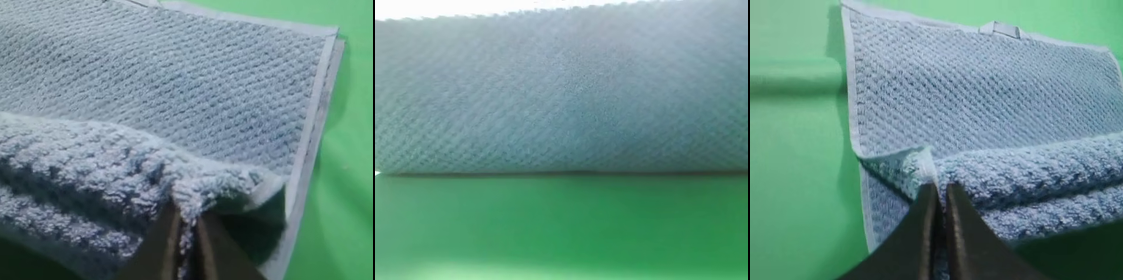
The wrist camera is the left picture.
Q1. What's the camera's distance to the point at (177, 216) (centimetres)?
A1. 11 cm

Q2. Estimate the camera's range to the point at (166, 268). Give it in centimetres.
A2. 8 cm

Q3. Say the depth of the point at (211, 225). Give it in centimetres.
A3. 10 cm

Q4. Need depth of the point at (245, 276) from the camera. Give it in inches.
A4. 3 in

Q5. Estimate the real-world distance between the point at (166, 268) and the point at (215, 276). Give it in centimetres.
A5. 1 cm

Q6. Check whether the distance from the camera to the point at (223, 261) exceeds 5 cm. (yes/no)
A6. yes

